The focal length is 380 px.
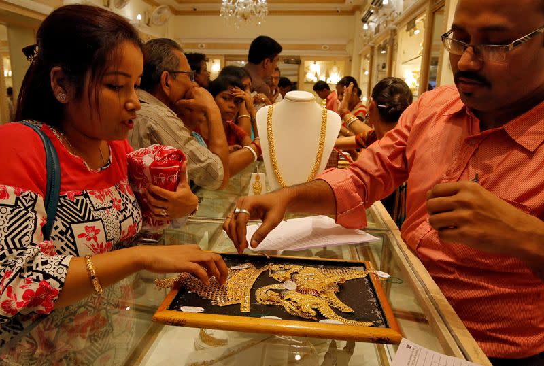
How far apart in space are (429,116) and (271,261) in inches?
28.1

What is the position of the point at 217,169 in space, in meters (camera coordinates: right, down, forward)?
(-0.26, -0.06, 1.83)

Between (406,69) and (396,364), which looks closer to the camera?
(396,364)

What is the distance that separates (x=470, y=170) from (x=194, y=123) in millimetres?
1405

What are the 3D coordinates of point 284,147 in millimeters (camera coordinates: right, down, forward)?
(66, -188, 1979)

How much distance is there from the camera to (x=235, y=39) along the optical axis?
35.4 ft

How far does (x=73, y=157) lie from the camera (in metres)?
0.94

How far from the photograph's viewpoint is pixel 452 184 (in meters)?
0.80

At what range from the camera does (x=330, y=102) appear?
5492mm

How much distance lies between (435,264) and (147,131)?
1.22 meters

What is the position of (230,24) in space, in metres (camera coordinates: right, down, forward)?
(-1.18, -4.54, 10.74)

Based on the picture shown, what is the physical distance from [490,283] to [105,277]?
952 mm

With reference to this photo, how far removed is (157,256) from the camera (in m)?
0.82

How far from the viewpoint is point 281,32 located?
34.9 ft

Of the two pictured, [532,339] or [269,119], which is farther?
[269,119]

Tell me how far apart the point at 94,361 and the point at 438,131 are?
113cm

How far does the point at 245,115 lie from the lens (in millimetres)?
2982

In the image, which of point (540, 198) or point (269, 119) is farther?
point (269, 119)

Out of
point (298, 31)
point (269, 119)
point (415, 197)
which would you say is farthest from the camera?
point (298, 31)

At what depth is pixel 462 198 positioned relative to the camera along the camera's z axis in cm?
78

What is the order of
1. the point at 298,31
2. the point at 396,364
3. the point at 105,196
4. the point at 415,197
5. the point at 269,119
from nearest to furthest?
the point at 396,364, the point at 105,196, the point at 415,197, the point at 269,119, the point at 298,31

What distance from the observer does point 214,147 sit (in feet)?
6.67

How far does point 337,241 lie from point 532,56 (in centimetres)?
74
